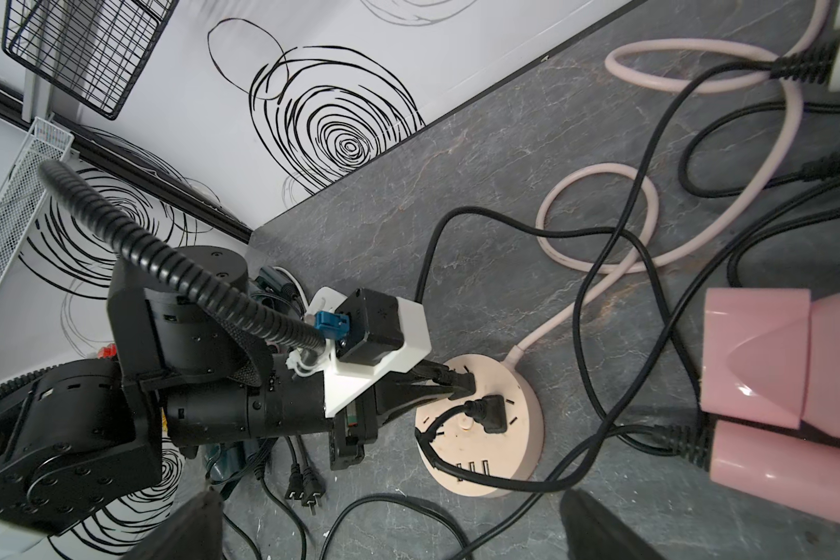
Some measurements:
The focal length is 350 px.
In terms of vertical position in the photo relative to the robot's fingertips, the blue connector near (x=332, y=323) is further up.
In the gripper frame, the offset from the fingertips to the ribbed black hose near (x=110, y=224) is 93 millimetres left, 61 millimetres up and 50 millimetres forward.
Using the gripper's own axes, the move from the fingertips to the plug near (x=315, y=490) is 94 millimetres left, 273 millimetres down and 217 millimetres forward.
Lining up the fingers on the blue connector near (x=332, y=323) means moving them 33 millimetres left and 3 millimetres up.
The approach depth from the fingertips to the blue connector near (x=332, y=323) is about 94 millimetres.
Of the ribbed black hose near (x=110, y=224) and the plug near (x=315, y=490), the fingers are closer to the ribbed black hose.
